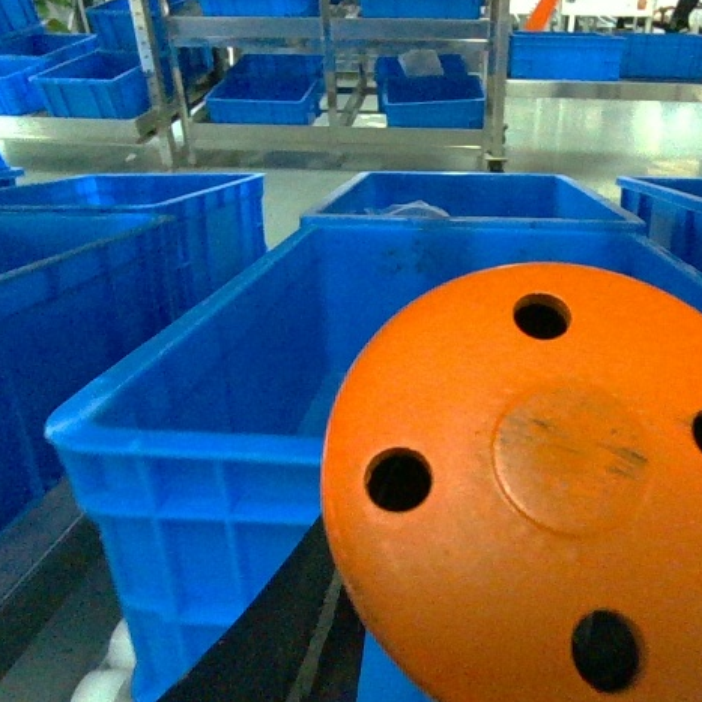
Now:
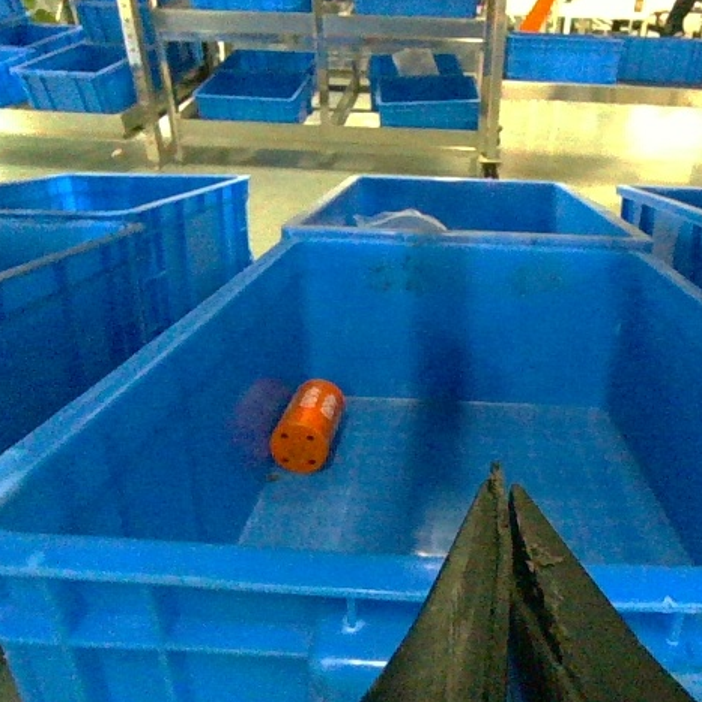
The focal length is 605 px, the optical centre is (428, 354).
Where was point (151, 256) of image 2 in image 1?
[177, 247]
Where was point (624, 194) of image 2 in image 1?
[623, 185]
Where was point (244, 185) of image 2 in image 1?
[259, 182]
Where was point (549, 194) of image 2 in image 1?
[550, 186]
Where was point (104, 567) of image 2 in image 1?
[188, 448]
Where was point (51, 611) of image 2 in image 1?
[145, 487]
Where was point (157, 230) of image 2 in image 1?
[182, 223]
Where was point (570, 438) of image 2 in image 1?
hidden
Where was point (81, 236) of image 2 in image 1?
[116, 227]
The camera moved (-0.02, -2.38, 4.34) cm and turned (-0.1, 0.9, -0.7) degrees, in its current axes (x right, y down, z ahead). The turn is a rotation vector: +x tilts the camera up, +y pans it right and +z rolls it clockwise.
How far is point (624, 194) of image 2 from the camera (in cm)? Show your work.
Match in image 1: (623, 185)
Lens distortion: small
With the camera's turn undone = (623, 185) rotated by (0.1, -0.9, 0.7) degrees = (615, 187)
Shift in x = 615 - 624 = -9 px, too small to triangulate
Depth by eye ≈ 95.2 cm
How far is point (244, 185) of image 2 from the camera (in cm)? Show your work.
Match in image 1: (259, 182)
Lens distortion: small
With the camera's turn undone = (259, 182) rotated by (0.1, -0.9, 0.7) degrees = (251, 178)
Shift in x = 251 - 244 = 7 px, too small to triangulate
Depth by eye ≈ 96.1 cm
